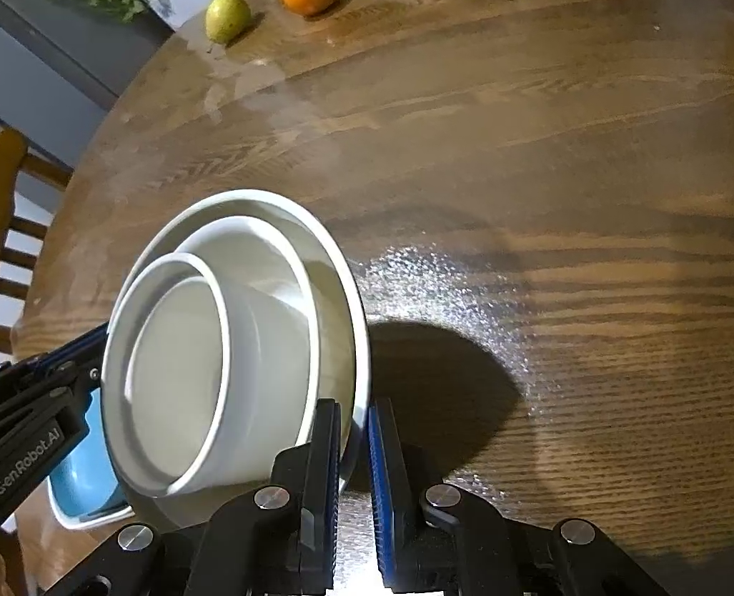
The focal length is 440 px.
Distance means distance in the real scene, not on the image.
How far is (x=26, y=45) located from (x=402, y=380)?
133.2 cm

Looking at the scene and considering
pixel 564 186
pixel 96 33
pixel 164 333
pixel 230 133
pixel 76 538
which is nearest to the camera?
pixel 164 333

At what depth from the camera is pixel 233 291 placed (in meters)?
0.130

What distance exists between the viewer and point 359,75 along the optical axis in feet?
1.055

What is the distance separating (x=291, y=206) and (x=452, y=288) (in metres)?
0.106

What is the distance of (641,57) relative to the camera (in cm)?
21.8

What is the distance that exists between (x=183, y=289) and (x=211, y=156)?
255mm

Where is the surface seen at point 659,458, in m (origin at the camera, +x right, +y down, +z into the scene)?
(0.125, 0.068, 0.149)

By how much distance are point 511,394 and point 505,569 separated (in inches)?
5.42

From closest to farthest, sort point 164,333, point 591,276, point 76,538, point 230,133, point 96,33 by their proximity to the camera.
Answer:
point 164,333
point 591,276
point 76,538
point 230,133
point 96,33

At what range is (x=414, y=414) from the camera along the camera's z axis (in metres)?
0.206

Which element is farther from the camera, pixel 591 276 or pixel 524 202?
pixel 524 202

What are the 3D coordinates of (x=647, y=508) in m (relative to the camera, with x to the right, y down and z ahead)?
(0.120, 0.088, 0.143)

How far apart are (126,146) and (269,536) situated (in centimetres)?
55.5

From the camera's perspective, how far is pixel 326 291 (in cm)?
14.0

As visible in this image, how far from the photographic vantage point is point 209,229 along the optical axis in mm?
165

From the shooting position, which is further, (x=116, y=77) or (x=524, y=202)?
(x=116, y=77)

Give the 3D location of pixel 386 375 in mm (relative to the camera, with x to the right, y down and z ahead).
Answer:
(10, 39, 220)

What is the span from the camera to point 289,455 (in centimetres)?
9.7

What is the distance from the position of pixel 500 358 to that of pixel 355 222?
0.121 metres

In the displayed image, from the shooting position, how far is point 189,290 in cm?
15.7

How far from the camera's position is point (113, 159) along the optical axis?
19.18 inches

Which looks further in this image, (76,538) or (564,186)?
(76,538)
